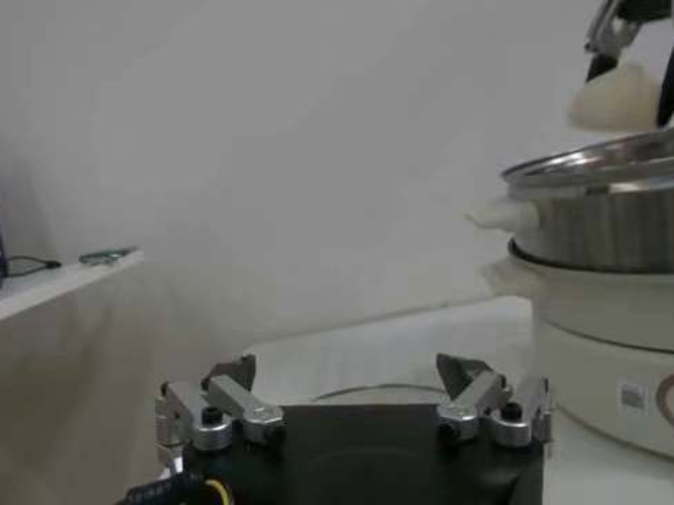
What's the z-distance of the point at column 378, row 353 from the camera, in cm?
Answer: 63 cm
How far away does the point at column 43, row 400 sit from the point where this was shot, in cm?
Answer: 87 cm
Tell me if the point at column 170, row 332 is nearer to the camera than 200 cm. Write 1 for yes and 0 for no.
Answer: 1
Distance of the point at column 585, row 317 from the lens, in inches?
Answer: 14 in
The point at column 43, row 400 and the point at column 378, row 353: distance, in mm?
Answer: 702 mm
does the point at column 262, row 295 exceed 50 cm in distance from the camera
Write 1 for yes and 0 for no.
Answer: 1
